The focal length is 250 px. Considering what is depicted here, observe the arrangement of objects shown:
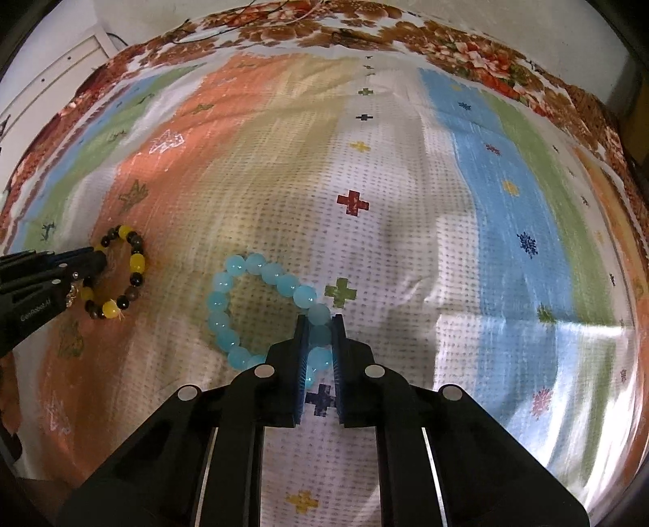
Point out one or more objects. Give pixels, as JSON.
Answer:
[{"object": "light blue bead bracelet", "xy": [227, 308]}]

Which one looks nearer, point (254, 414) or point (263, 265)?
point (254, 414)

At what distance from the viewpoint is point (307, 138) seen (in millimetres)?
187

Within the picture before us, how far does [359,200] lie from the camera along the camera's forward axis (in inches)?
6.06

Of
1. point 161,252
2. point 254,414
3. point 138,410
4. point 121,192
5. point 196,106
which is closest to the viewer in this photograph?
point 254,414

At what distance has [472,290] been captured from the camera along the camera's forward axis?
12.7 centimetres

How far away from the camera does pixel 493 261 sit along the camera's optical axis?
0.444 ft

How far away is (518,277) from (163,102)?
448 mm

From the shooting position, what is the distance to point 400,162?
0.172m

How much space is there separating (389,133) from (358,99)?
7.3 cm

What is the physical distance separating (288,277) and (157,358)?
0.090 metres

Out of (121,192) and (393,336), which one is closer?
(393,336)

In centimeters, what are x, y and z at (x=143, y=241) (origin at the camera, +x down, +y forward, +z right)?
(-1.7, 14.5, -13.0)

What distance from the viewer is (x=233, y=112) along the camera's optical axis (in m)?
0.215

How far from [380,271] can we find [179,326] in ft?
0.381

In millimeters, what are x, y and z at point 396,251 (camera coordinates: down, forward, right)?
(-8, 138, 41)

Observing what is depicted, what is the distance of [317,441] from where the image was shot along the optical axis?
0.095 metres

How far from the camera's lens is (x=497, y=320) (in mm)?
119
